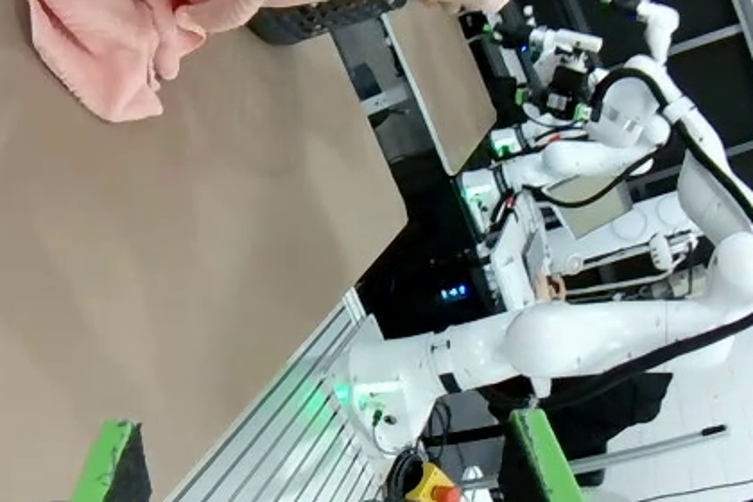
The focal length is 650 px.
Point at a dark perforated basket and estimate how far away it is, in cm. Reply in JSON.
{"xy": [284, 25], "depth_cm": 89.5}
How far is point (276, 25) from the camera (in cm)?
89.4
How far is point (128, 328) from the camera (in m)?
0.543
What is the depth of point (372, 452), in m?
1.093
